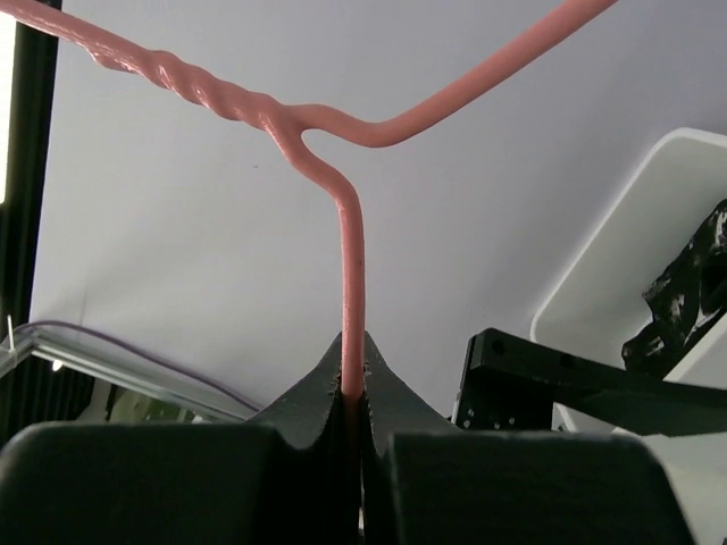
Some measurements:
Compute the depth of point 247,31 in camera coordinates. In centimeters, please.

Approx. 54.4cm.

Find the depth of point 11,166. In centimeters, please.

Approx. 217.0cm.

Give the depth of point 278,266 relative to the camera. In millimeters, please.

Approx. 683mm.

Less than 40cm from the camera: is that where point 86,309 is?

Nope.

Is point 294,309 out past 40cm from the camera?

Yep.

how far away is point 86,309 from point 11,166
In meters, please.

Approx. 2.006m.

